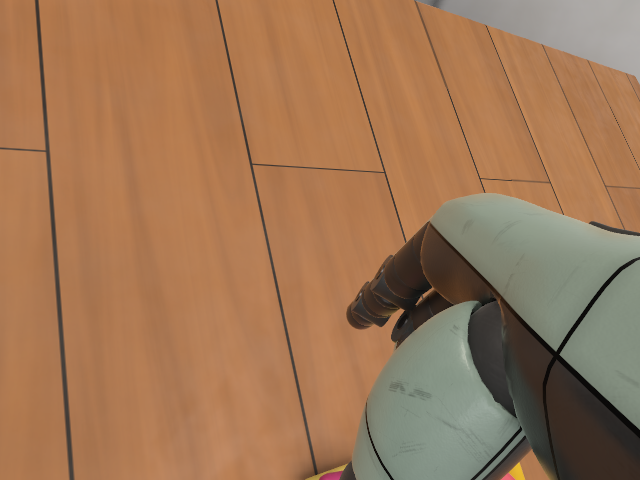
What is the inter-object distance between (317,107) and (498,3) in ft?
4.36

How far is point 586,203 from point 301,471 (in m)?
0.57

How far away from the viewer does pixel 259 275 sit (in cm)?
37.0

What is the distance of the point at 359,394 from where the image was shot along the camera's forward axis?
377mm

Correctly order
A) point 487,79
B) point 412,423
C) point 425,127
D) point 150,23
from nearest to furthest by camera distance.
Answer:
point 412,423, point 150,23, point 425,127, point 487,79

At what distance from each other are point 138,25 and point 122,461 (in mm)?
332

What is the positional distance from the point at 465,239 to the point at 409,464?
4.9cm

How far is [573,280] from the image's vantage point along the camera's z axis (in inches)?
2.79

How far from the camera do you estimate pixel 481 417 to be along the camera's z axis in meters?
0.08

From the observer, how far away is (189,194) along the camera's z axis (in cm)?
36.5

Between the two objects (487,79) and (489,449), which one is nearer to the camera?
(489,449)

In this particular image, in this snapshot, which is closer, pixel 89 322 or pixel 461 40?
pixel 89 322

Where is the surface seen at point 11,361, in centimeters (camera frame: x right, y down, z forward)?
(-17.3, 6.8, 26.9)

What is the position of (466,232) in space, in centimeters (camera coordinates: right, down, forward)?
(3.4, -0.2, 11.0)

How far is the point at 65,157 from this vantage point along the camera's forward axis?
327 millimetres

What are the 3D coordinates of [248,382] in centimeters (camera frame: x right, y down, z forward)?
(-5.0, 9.9, 33.5)

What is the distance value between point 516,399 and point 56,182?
32.4 centimetres

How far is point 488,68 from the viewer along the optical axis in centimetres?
68.7

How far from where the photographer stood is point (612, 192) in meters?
0.74

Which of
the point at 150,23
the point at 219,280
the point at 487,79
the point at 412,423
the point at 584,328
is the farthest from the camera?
the point at 487,79

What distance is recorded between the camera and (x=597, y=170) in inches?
29.40

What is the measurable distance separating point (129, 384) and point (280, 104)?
27.7 cm

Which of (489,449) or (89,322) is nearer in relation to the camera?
(489,449)
